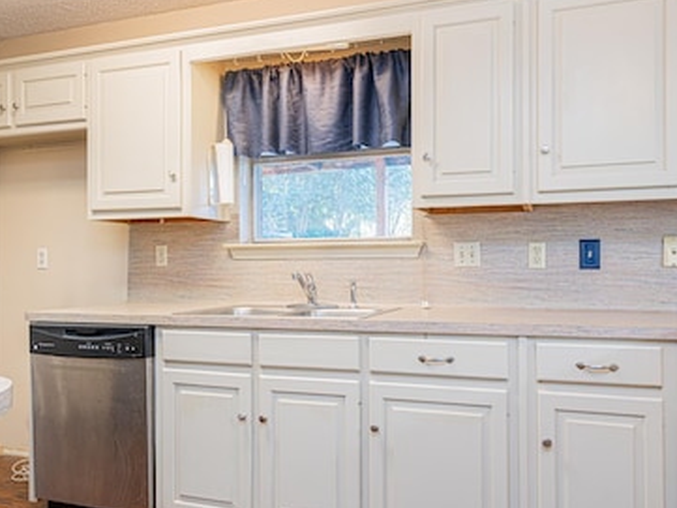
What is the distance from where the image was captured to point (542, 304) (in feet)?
7.50

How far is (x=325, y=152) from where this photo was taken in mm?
2759

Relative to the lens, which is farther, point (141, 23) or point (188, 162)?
point (141, 23)

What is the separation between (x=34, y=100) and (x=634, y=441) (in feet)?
10.3

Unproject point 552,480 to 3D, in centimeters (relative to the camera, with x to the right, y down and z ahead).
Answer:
(69, 73, 170)

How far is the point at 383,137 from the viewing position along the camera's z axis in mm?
2510

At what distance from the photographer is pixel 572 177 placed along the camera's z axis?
1.97 metres

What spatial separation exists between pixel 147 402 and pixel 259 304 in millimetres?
720

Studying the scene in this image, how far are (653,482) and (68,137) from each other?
326 cm

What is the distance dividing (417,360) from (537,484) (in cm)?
55

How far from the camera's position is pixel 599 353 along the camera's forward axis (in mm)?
1659

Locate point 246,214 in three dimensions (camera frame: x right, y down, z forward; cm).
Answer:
(-47, -21, 293)

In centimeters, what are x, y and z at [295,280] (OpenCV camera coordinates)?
(-20, 13, 273)

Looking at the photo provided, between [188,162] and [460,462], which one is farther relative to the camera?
[188,162]

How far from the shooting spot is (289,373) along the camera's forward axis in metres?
2.07

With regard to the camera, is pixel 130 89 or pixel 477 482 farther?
pixel 130 89

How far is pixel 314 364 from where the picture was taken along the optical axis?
2.02 metres

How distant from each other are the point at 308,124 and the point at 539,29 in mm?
1137

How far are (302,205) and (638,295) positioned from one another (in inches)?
64.4

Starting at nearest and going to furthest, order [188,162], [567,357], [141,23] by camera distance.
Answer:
[567,357] < [188,162] < [141,23]

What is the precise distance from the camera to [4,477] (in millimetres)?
3067

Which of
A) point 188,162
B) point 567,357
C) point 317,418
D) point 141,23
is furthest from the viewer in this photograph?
point 141,23

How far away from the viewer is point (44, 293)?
3.37 meters
